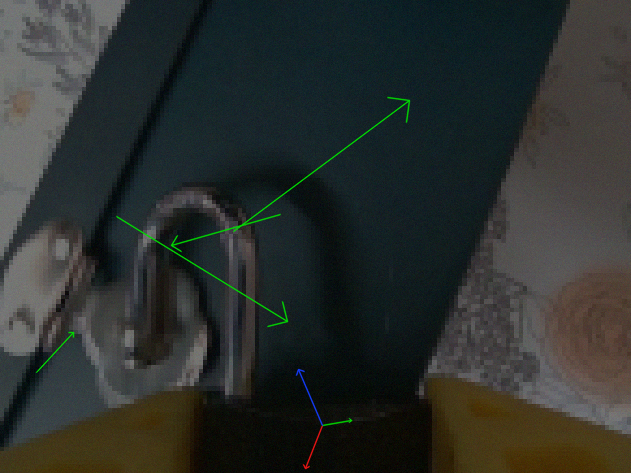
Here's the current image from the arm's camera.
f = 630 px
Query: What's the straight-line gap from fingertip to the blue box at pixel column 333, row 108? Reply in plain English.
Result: 1.9 inches, roughly.
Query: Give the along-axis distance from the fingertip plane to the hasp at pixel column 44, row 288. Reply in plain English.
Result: 0.7 inches along the approach axis.
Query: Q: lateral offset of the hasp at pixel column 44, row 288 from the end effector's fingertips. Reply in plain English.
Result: 1.8 inches to the left, more or less.
